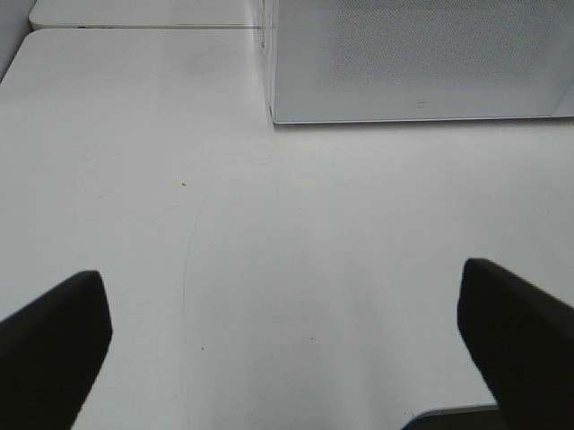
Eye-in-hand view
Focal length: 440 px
The spot at (79, 408) lies at roughly 106 mm from the camera.
The spot at (160, 390) lies at roughly 338 mm from the camera.
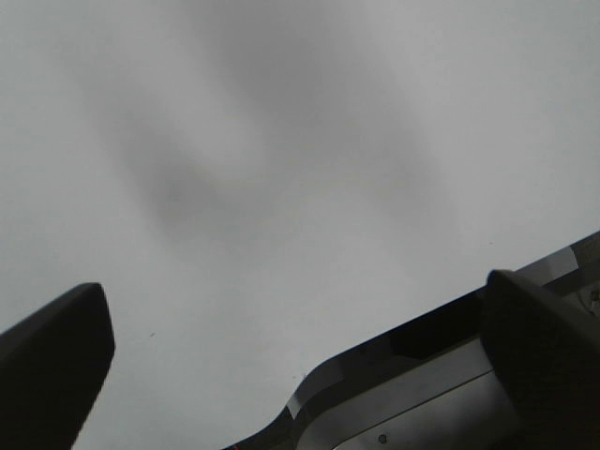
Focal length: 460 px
The spot at (33, 278) lies at roughly 255 mm from the camera.
The spot at (277, 162) lies at roughly 260 mm from the camera.
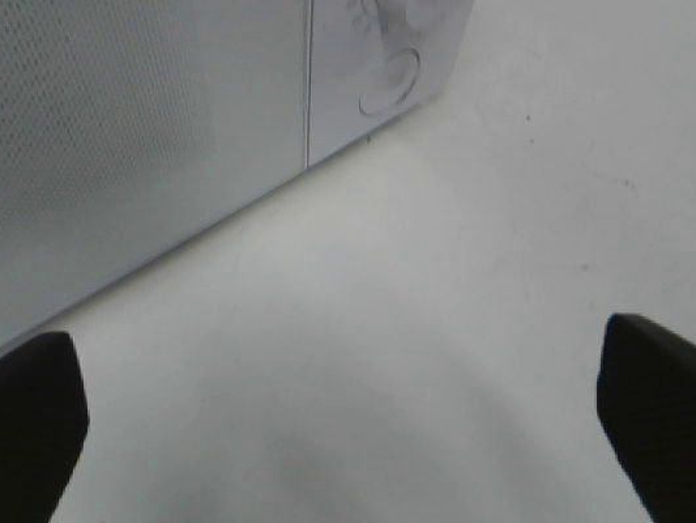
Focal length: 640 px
The spot at (368, 369) lies at roughly 271 mm from the camera.
The spot at (333, 518) lies at roughly 242 mm from the camera.
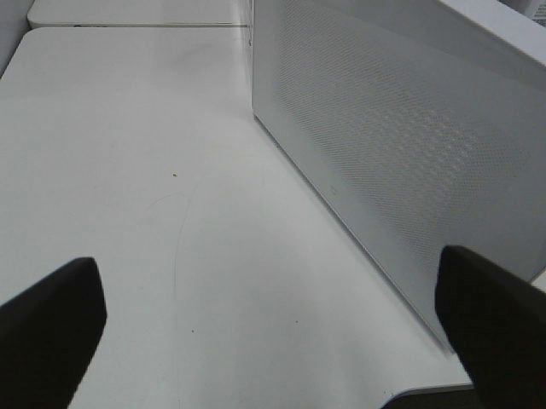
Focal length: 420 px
The spot at (60, 287) lies at roughly 99 mm from the camera.
The spot at (503, 225) lies at roughly 261 mm from the camera.
